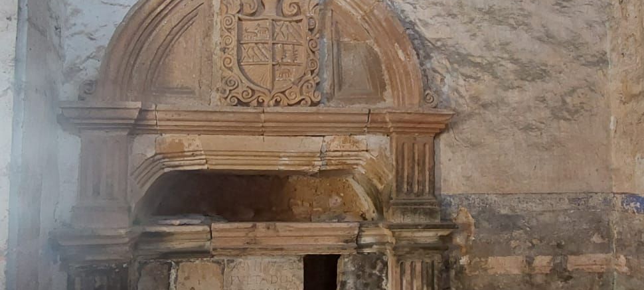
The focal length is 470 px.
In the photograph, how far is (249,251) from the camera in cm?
312

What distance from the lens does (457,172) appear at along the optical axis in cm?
343

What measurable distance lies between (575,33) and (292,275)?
9.26 ft

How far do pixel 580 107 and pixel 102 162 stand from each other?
11.4ft

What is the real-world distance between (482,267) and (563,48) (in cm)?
178

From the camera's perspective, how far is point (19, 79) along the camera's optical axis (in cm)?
242

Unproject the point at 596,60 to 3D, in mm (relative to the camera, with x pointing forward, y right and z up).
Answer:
(3749, 2118, 653)

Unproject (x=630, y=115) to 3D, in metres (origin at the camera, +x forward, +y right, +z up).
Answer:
(3.59, 2.28, 0.21)

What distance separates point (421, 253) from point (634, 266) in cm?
165

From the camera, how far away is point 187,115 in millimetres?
3056

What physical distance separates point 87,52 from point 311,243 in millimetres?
1948

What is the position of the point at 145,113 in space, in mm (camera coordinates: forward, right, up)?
(3017, -1137, 198)

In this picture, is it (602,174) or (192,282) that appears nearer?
(192,282)

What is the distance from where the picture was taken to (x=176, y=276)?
3102 mm

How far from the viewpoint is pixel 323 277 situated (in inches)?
157

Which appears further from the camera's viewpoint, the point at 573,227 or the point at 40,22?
the point at 573,227

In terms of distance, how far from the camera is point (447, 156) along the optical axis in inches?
135

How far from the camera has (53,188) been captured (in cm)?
288

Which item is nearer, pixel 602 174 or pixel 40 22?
pixel 40 22

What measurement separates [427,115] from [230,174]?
5.35 feet

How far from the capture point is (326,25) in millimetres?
3411
